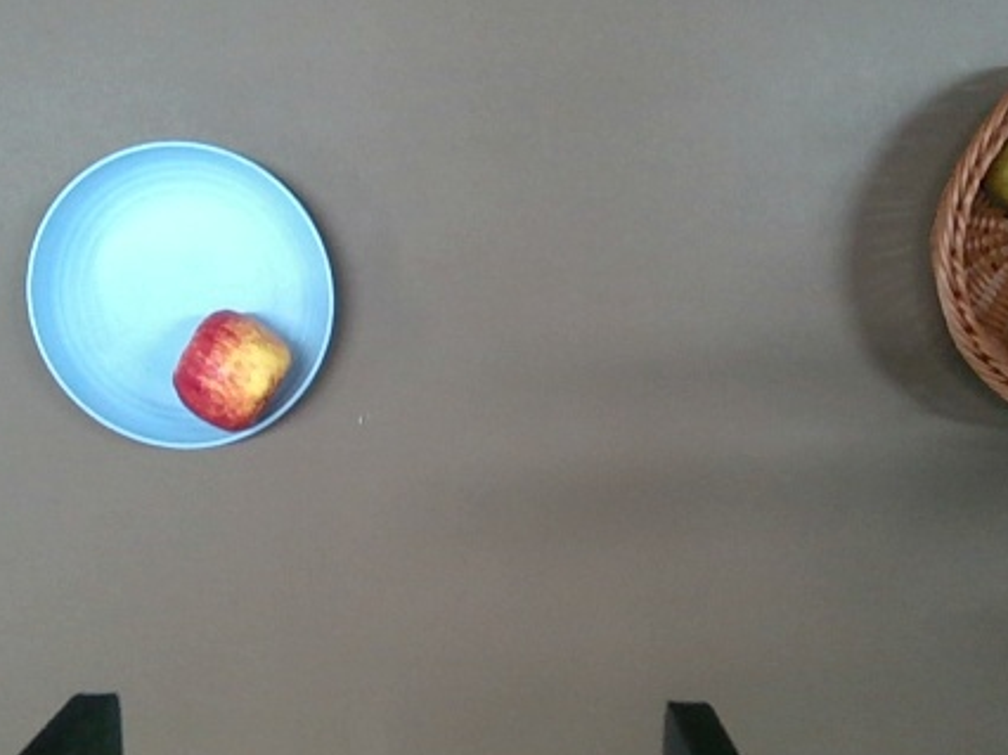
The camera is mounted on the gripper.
Give your best guess for how wide the apple is.
=> Width-wise, the apple comes in at 6.1 cm.
Give your best guess for how wide the blue plate at <173, 233> is.
=> Width-wise, the blue plate at <173, 233> comes in at 19.9 cm.
Range to the apple?
=> The depth of the apple is 55.7 cm.
Any idea how far the blue plate at <173, 233> is from the oval wicker basket at <999, 304>?
=> The blue plate at <173, 233> and the oval wicker basket at <999, 304> sit about 56.4 cm from each other.
